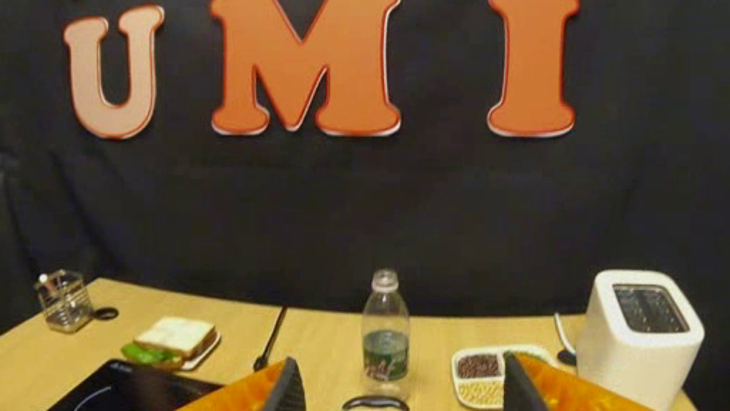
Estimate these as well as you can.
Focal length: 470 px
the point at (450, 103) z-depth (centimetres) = 76.9
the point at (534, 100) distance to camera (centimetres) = 75.1
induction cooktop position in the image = (98, 410)
